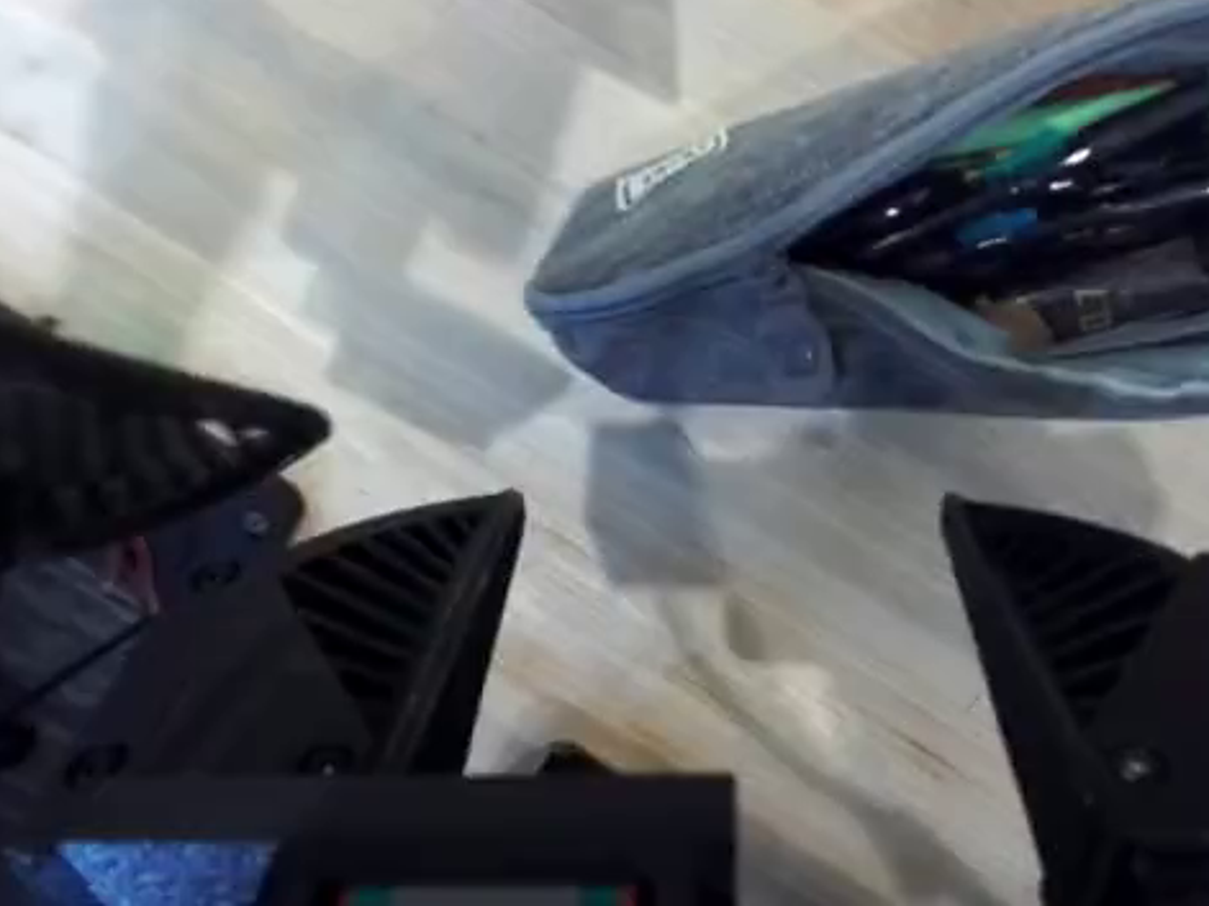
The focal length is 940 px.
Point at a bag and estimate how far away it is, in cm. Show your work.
Position in the image: (966, 227)
Edge pixels: (956, 52), (956, 411)
Apparent size = 411 - 52 = 359 px
Physical size ~ 9.9 cm
Depth = focal length * physical size / apparent size = 940 * 9.9 / 359 = 25.9 cm
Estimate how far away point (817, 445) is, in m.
0.324
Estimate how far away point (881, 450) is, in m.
0.321
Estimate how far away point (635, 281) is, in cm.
23.6
